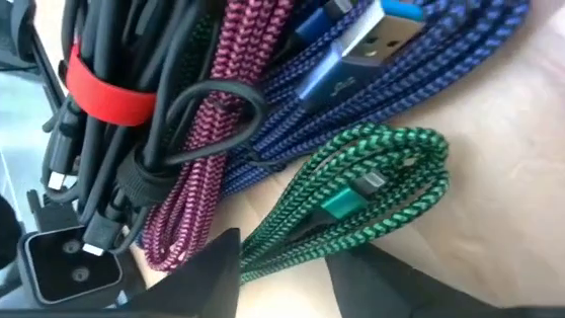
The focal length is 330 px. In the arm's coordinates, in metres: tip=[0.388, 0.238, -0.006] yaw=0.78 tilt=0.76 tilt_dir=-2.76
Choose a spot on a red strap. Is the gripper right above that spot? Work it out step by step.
Red strap: at (104, 92)
Where the gripper would land: (290, 240)
Offset right in the image ≈ -0.029 m
Offset up in the image ≈ 0.045 m
Image right, in the arm's axes = (cos(yaw), sin(yaw)) = (cos(0.78), sin(0.78)) = (0.711, 0.703)
Image up, in the arm's axes = (-sin(yaw), cos(yaw)) = (-0.703, 0.711)
Move = offset right · image right + offset up · image up = -0.029 · (0.711, 0.703) + 0.045 · (-0.703, 0.711) = (-0.052, 0.012) m
Target = tip + move = (0.388, 0.238) + (-0.052, 0.012) = (0.336, 0.250) m
Distance to move = √((-0.052)² + 0.012²) = 0.053 m
Lined up (within 0.02 m)? 0.053 ≥ 0.02, so no
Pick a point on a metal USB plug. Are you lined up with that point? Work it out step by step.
Metal USB plug: at (383, 31)
Where the gripper would land: (290, 240)
Offset right in the image ≈ 0.034 m
Offset up in the image ≈ 0.055 m
Image right, in the arm's axes = (cos(yaw), sin(yaw)) = (cos(0.78), sin(0.78)) = (0.711, 0.703)
Image up, in the arm's axes = (-sin(yaw), cos(yaw)) = (-0.703, 0.711)
Move = offset right · image right + offset up · image up = 0.034 · (0.711, 0.703) + 0.055 · (-0.703, 0.711) = (-0.014, 0.063) m
Target = tip + move = (0.388, 0.238) + (-0.014, 0.063) = (0.374, 0.301) m
Distance to move = √((-0.014)² + 0.063²) = 0.065 m
Lined up (within 0.02 m)? 0.065 ≥ 0.02, so no
